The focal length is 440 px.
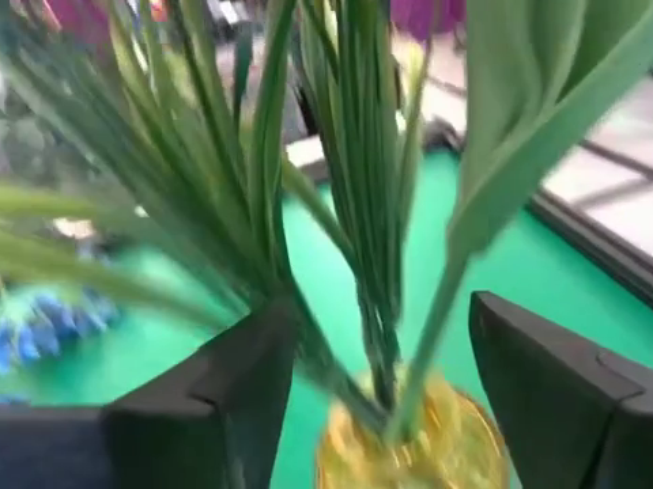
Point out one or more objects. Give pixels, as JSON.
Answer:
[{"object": "yellow vase", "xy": [407, 438]}]

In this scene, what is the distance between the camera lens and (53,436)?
0.035m

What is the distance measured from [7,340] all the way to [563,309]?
0.448 metres

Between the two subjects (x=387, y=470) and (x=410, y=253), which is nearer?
(x=387, y=470)

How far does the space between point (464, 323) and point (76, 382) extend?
32.4 centimetres

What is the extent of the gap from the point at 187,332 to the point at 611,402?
0.380 meters

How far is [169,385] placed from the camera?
2.47 inches

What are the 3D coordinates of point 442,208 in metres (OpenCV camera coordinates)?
(0.121, -0.037, 0.454)

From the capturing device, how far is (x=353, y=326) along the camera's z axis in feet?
1.139

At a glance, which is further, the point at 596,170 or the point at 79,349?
the point at 596,170

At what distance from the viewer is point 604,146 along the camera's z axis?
7.083 ft

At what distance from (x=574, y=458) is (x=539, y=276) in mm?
292

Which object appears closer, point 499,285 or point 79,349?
point 499,285

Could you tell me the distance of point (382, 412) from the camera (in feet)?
0.494

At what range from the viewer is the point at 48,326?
0.408m

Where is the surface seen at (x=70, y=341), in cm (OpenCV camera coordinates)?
(-24.6, 9.3, 42.5)

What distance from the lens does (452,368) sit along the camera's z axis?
0.282 meters

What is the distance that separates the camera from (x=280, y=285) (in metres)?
0.122
